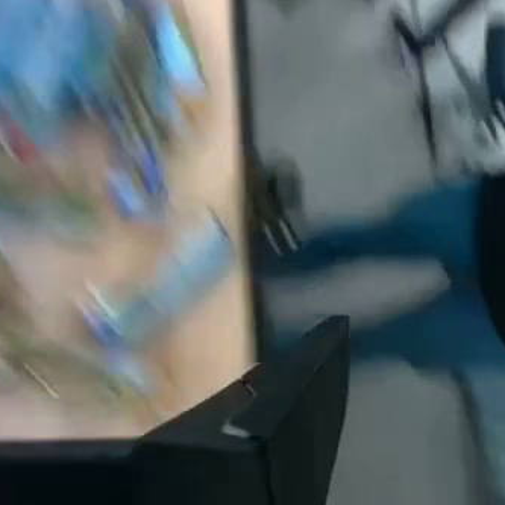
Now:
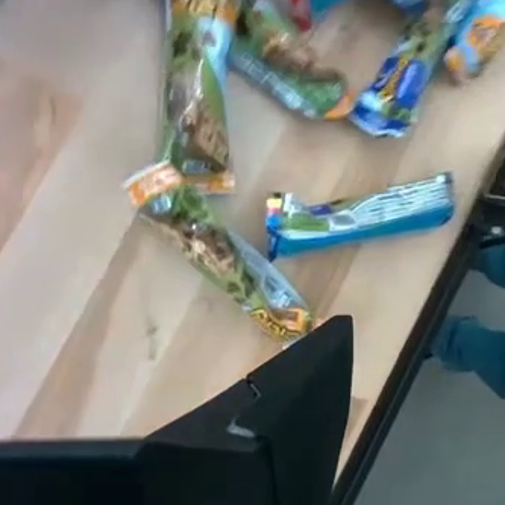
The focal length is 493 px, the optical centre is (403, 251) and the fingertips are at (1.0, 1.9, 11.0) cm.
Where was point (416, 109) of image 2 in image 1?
[164, 180]
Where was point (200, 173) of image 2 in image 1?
[6, 313]
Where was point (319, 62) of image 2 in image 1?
[63, 180]
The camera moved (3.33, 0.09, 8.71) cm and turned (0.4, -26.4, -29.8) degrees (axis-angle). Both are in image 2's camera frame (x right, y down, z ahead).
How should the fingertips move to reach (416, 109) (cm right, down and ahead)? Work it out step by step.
Same point in image 1: (164, 180)
Lens distortion: small
Without the rotation = (164, 180) rotated by (-0.4, 26.4, 29.8) degrees = (457, 144)
Shift in x = 457 - 416 = 41 px
Pixels from centre = 457 - 403 = 54 px
Depth = (focal length * move right - pixels from centre * move ahead) / shift = (493 * 3.33 - 54 * 8.71) / 41 = (1641.69 - 470.34) / 41 = 1171.35 / 41 = 28.6 cm
Right of the camera = (x - centre x) * depth / focal length = (416 - 403) * 28.6 / 493 = 0.8 cm
Down from the camera = (y - centre y) * depth / focal length = (109 - 251) * 28.6 / 493 = -8.2 cm
From the fingertips = (right, down, depth) - fingertips = (0.8, -8.2, 28.6) - (1.0, 1.9, 11.0) = (-0.2, -10.1, 17.6) cm
Between the fingers? no
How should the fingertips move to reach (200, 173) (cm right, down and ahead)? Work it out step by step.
Same point in image 1: (6, 313)
Lens distortion: small
Without the rotation = (6, 313) rotated by (-0.4, 26.4, 29.8) degrees = (302, 191)
Shift in x = 302 - 200 = 102 px
Pixels from centre = 302 - 403 = -101 px
Depth = (focal length * move right - pixels from centre * move ahead) / shift = (493 * 3.33 - (-101) * 8.71) / 102 = (1641.69 - (-879.71)) / 102 = 2521.4 / 102 = 24.7 cm
Right of the camera = (x - centre x) * depth / focal length = (200 - 403) * 24.7 / 493 = -10.2 cm
Down from the camera = (y - centre y) * depth / focal length = (173 - 251) * 24.7 / 493 = -3.9 cm
From the fingertips = (right, down, depth) - fingertips = (-10.2, -3.9, 24.7) - (1.0, 1.9, 11.0) = (-11.2, -5.8, 13.7) cm
Between the fingers? no
